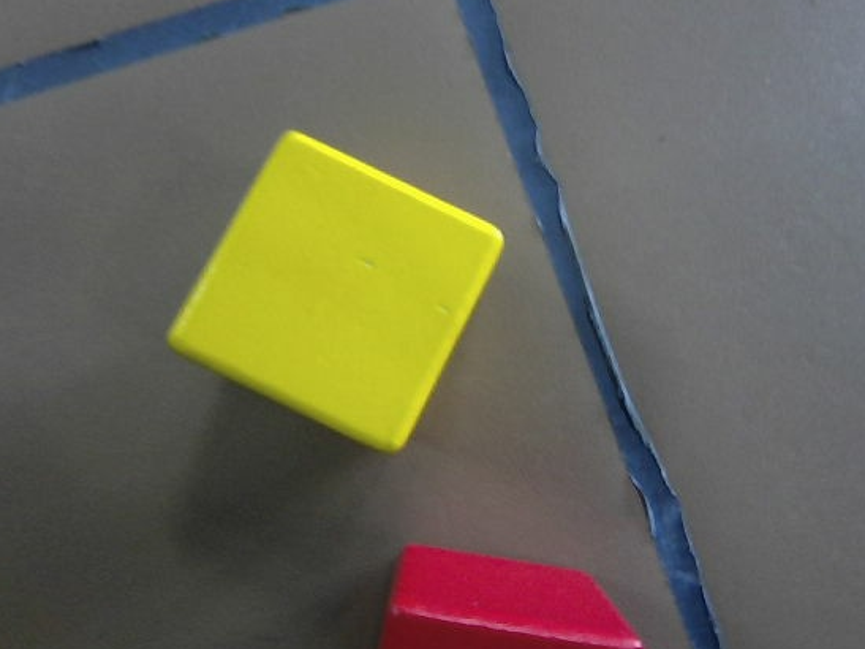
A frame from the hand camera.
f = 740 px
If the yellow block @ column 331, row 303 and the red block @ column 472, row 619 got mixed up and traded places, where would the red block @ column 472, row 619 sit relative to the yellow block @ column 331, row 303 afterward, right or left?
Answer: left
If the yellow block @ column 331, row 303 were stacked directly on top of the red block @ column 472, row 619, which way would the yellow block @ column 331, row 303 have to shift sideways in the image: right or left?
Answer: right
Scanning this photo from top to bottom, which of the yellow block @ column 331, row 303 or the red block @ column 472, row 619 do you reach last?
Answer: the red block
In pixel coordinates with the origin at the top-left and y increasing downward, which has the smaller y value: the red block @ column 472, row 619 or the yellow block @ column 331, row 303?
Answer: the yellow block
